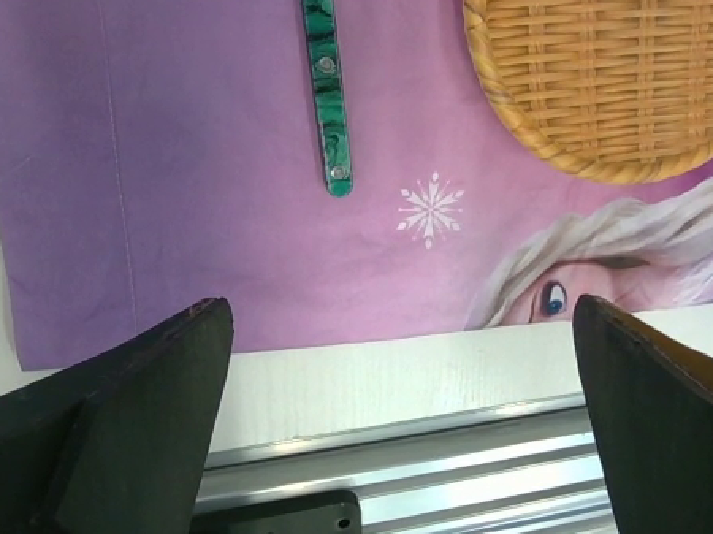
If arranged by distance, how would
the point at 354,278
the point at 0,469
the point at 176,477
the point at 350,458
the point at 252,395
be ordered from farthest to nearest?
the point at 350,458
the point at 252,395
the point at 354,278
the point at 176,477
the point at 0,469

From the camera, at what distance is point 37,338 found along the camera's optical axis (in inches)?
10.78

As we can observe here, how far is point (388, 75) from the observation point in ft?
0.842

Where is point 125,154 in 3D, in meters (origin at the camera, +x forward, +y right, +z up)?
(0.250, -0.092, 0.045)

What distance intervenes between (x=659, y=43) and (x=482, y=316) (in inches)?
6.01

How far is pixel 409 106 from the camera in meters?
0.264

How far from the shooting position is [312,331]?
0.985 feet

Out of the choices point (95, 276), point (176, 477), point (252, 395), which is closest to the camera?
point (176, 477)

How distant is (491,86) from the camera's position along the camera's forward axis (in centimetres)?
24.6

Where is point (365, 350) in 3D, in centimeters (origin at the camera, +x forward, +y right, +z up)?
(31.4, 0.5, -4.2)

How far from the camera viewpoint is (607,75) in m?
0.266

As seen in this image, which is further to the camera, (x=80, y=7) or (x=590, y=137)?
(x=590, y=137)

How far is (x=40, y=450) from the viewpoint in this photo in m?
0.076

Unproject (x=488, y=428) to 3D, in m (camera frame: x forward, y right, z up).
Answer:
(0.357, 0.076, -0.093)

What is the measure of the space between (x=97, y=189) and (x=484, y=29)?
168 mm

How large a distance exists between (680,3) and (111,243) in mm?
269

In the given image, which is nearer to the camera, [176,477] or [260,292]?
[176,477]

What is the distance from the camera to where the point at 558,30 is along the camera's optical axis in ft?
0.830

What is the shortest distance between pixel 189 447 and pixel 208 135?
159mm

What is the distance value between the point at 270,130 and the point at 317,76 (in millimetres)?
30

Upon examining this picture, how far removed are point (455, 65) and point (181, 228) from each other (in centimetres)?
13.7

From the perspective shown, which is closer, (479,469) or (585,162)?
(585,162)

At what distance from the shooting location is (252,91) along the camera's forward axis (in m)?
0.249
